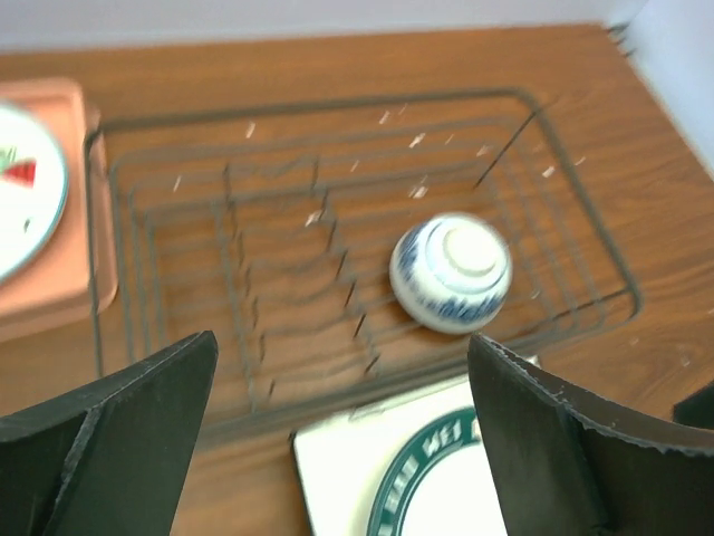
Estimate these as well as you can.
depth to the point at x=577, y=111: 62 centimeters
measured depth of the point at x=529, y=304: 47 centimeters
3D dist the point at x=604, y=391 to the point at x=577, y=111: 40 centimeters
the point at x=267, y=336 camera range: 40 centimeters
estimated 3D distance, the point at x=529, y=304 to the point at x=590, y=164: 24 centimeters
